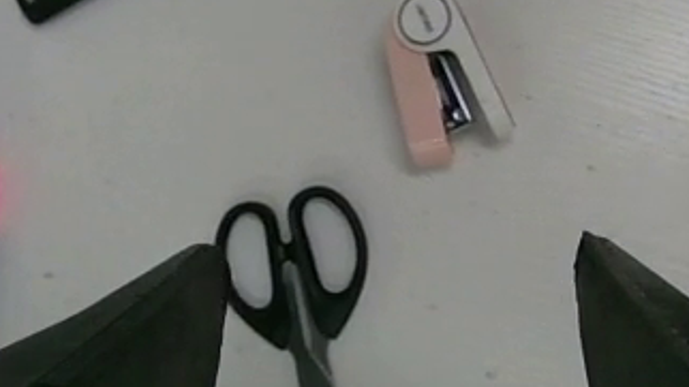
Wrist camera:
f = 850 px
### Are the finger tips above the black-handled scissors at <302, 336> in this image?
Yes.

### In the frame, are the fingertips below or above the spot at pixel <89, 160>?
Below.

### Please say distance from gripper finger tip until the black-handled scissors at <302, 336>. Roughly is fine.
207 mm.

